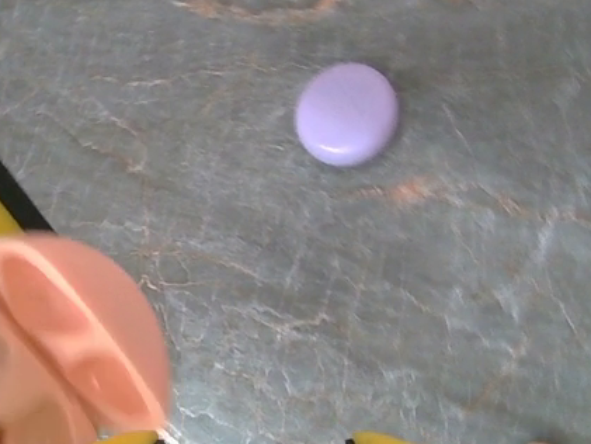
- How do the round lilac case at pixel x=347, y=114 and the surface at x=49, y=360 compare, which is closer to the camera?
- the surface at x=49, y=360
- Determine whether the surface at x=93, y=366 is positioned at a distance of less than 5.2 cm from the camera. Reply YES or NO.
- NO
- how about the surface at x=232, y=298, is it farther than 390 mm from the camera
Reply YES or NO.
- NO
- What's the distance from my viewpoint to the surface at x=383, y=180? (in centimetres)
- 27.1 cm
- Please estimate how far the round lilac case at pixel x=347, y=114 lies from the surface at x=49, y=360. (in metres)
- 0.193 m
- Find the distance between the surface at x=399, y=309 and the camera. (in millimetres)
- 258 mm
